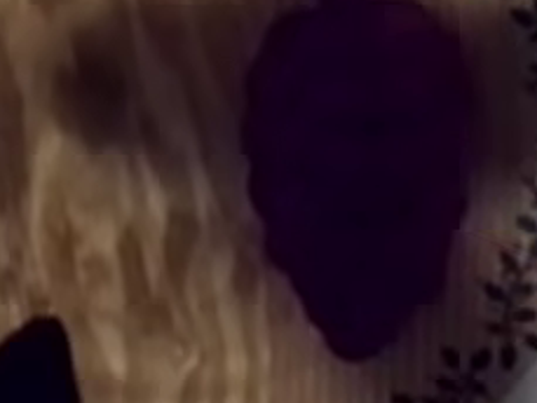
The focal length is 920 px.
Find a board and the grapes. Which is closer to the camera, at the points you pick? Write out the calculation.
Board: pixel (5, 55), depth ~ 29.0 cm
Grapes: pixel (357, 165), depth ~ 23.8 cm
Comparison: 23.8 < 29.0
Closer to the camera: grapes
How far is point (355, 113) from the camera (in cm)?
23.5
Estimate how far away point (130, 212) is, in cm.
29.6
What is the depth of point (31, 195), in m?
0.299
